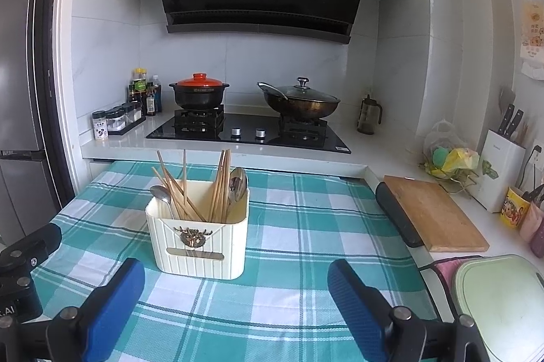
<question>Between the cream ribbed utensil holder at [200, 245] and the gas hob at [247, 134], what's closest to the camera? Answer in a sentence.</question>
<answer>The cream ribbed utensil holder is closest.</answer>
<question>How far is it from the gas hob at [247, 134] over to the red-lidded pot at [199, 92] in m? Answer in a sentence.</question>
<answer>My estimate is 0.257 metres.</answer>
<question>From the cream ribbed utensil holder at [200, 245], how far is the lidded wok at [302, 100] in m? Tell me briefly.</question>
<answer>Estimated: 0.684 metres.</answer>
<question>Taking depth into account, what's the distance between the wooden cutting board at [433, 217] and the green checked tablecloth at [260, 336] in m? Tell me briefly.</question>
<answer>Estimated: 0.476 metres.</answer>
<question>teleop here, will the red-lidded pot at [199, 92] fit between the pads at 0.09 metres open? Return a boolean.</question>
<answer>false</answer>
